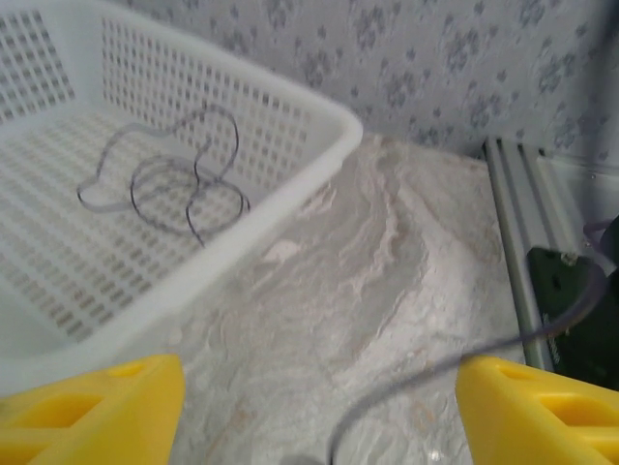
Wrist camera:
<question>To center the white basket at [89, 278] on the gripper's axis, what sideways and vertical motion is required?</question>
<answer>16.2cm left; 7.2cm down.</answer>
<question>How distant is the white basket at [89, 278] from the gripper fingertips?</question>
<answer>About 23.5cm.</answer>
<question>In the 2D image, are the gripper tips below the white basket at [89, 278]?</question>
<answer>Yes.</answer>
